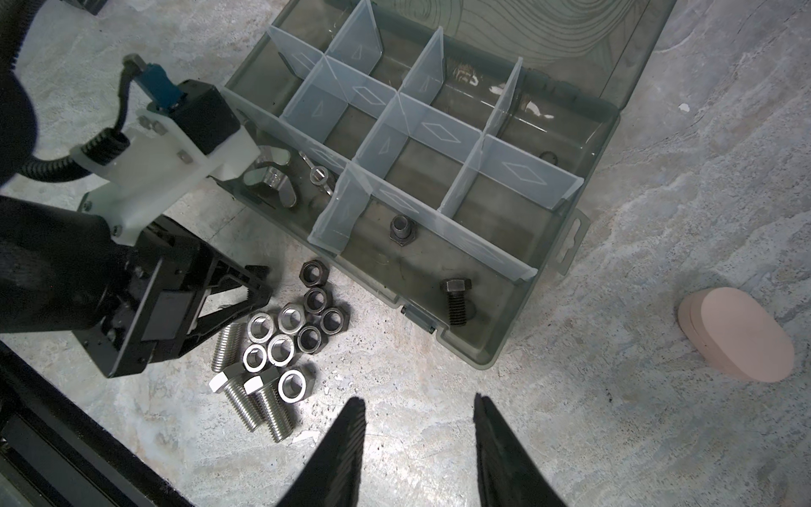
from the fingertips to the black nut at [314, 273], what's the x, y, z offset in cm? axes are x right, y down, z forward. (-8.9, -3.0, 15.8)
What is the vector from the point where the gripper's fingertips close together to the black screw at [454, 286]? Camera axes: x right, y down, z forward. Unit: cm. (3.0, -2.5, 11.8)
